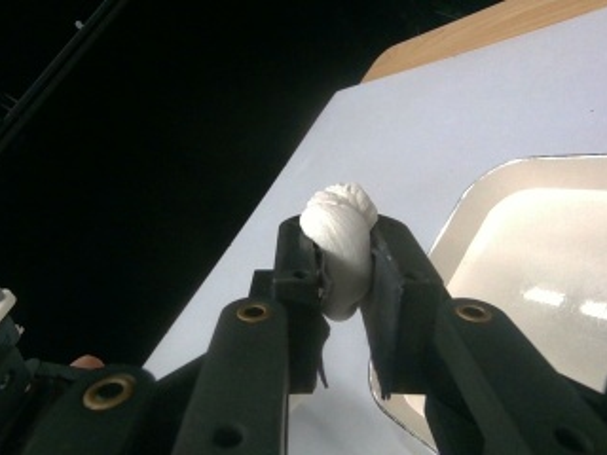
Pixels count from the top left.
Q: Quick check: how far is the spot at [588, 201] from the tray at [505, 175]?
A: Around 4.3 centimeters, point to point.
Q: From the viewpoint of this shot, is the spot at [139, 397] under 10 centimeters away? (Y/N)
A: Y
Q: Q: distance between the spot at [205, 236] and the spot at [192, 33]?
A: About 50.0 centimeters, straight-line.
Q: From the camera's viewpoint, is the spot at [588, 201] closer in than the spot at [192, 33]? (Y/N)
A: Y
Q: Which is the more faraway one, the spot at [205, 236] or the spot at [18, 366]?
A: The spot at [205, 236] is the farther one.
Q: depth from camera for the spot at [253, 186]
A: It's about 109.9 centimeters away.
